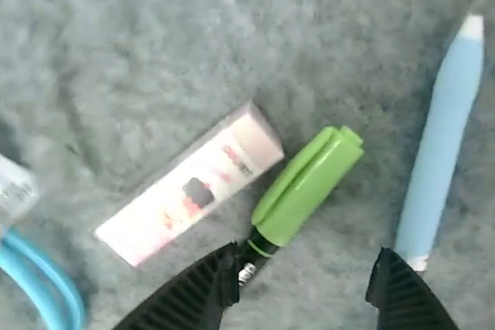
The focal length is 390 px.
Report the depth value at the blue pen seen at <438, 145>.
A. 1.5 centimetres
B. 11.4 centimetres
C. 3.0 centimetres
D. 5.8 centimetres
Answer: B
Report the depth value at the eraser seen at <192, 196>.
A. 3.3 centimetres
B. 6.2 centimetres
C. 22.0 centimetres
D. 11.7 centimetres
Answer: D
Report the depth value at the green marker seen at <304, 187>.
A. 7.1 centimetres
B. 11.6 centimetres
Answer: B
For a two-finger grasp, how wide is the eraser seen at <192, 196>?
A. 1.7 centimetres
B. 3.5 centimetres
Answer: A
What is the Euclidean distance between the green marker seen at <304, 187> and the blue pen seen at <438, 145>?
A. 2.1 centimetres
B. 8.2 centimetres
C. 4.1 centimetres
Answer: C
